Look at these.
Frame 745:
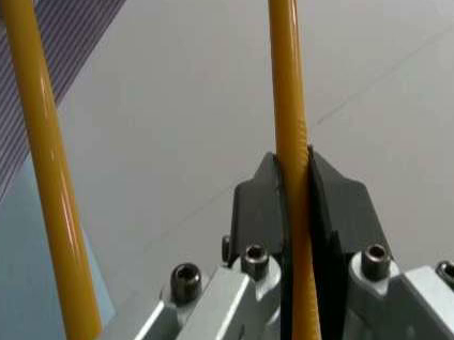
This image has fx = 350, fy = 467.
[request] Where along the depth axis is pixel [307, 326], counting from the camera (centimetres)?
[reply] It's about 11.8 centimetres away.
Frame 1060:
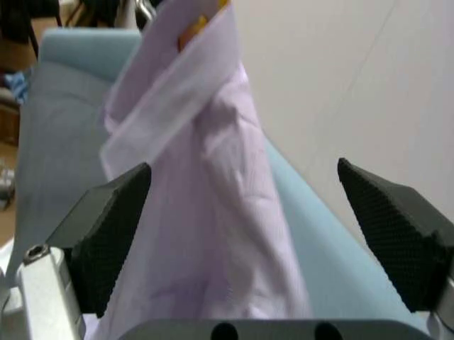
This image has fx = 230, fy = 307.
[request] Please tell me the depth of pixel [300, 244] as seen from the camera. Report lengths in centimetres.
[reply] The depth is 69.5 centimetres.
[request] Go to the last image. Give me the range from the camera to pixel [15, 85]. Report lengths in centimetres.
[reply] About 123.4 centimetres from the camera.
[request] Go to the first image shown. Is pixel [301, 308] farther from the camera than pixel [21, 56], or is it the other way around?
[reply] Farther: pixel [21, 56]
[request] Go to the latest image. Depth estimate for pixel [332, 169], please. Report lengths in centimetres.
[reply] Roughly 70.1 centimetres.
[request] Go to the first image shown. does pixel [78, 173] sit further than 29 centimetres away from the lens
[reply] yes
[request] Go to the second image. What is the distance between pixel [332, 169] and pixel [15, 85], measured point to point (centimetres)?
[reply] About 159.6 centimetres.
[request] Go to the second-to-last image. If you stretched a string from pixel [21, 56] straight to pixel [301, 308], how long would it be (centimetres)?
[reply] I get 12.9 centimetres.
